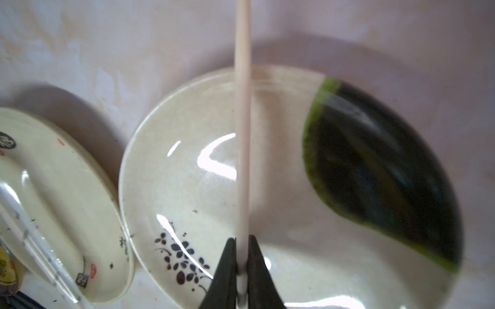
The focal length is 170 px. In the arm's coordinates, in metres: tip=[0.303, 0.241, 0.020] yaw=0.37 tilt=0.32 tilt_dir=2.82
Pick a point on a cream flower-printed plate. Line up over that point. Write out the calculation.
Cream flower-printed plate: pixel (187, 187)
Going straight down, the gripper lands at: (245, 237)
Gap right in the image ≈ -0.035 m
Gap up in the image ≈ 0.026 m
Image right, in the arm's axes = (cos(yaw), sin(yaw)) = (cos(0.37), sin(0.37)) = (0.932, 0.362)
Image up, in the arm's axes = (-sin(yaw), cos(yaw)) = (-0.362, 0.932)
Move = gap right × image right + gap up × image up = -0.035 × (0.932, 0.362) + 0.026 × (-0.362, 0.932) = (-0.042, 0.012) m
Goal = tip + move = (0.303, 0.241) + (-0.042, 0.012) = (0.261, 0.253) m
Distance to move = √((-0.042)² + 0.012²) = 0.044 m
Lined up to begin with (within 0.02 m)? 0.044 ≥ 0.02, so no
